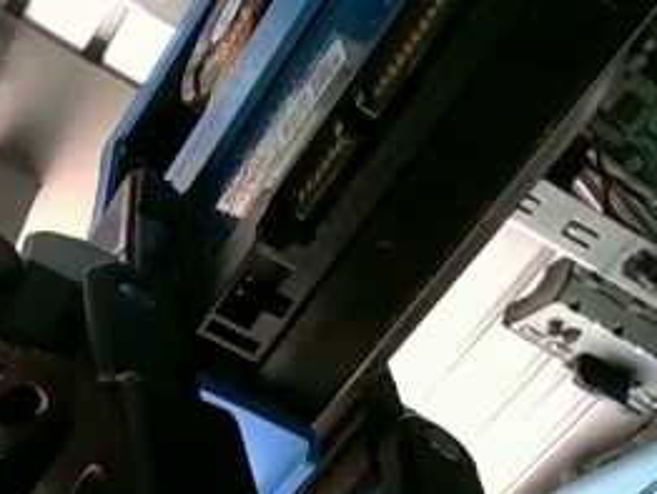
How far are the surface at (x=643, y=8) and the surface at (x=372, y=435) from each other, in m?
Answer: 0.060 meters
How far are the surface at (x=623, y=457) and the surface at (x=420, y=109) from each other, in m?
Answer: 0.465 meters
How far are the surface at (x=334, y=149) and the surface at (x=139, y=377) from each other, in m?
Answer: 0.042 meters
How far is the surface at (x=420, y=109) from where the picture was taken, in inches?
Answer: 4.8 inches
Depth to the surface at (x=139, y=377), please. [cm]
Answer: 9.6 centimeters
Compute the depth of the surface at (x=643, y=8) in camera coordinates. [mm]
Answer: 118 millimeters
